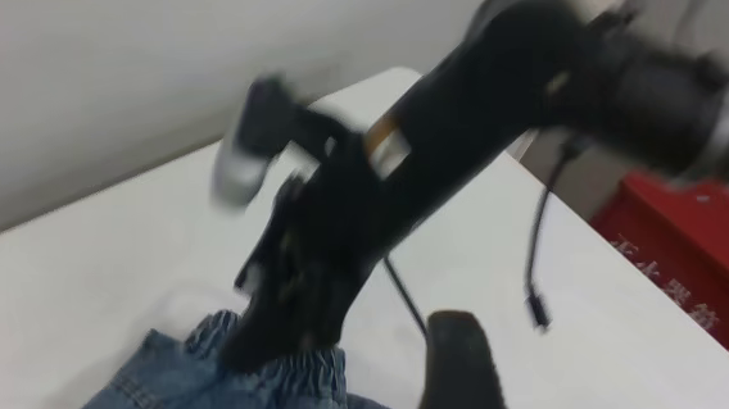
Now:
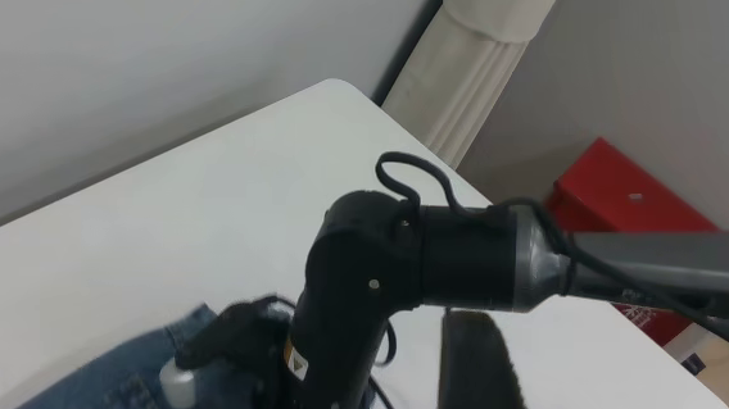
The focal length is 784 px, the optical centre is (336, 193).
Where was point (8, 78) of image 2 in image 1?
[98, 51]
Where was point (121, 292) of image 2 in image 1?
[196, 262]
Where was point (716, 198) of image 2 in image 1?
out of view
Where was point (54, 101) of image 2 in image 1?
[138, 76]
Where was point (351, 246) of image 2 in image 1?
moved
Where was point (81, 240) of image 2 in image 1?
[160, 210]
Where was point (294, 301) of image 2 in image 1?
hidden
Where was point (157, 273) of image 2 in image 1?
[230, 246]
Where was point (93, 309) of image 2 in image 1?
[170, 277]
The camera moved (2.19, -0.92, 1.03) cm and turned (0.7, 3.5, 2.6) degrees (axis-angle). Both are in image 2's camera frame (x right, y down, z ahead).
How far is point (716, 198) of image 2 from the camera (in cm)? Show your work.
Match in image 1: out of view, so can't triangulate
Depth ≈ 181.2 cm
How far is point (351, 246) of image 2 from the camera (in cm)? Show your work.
Match in image 1: it moved, so can't triangulate
Depth ≈ 42.8 cm
